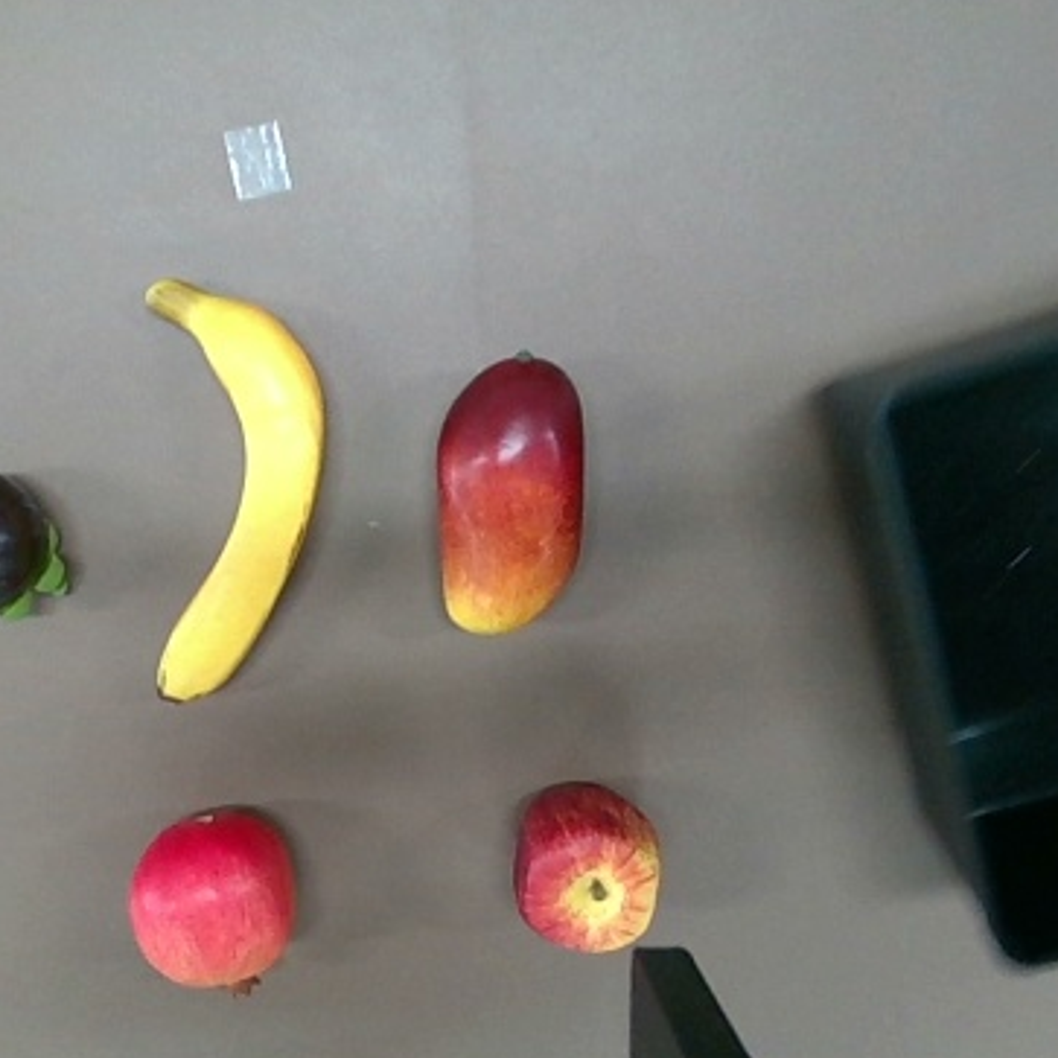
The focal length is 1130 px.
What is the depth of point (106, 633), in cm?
54.1
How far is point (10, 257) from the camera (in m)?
0.503
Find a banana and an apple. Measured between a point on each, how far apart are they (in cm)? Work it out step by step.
Banana: at (272, 386), depth ≈ 48.3 cm
Apple: at (584, 837), depth ≈ 49.7 cm
Difference across the image ≈ 23.9 cm
Depth difference = 49.7 − 48.3 = 1.4 cm
Distance = √(difference across the image² + depth difference²) = √(23.9² + 1.4²) = 23.9 cm
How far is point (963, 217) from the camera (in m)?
0.492
